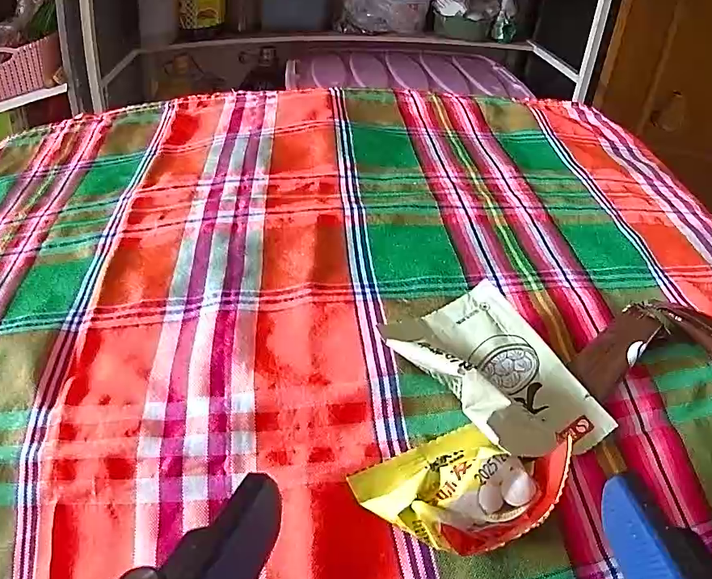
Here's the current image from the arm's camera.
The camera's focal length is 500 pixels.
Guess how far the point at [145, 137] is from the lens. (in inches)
About 13.0 inches
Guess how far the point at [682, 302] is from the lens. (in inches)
About 8.5 inches
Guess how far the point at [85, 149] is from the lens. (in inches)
About 12.8 inches
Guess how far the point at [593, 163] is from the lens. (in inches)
About 12.6 inches
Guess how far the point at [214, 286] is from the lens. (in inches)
About 8.4 inches
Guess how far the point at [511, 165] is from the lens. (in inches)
About 12.2 inches
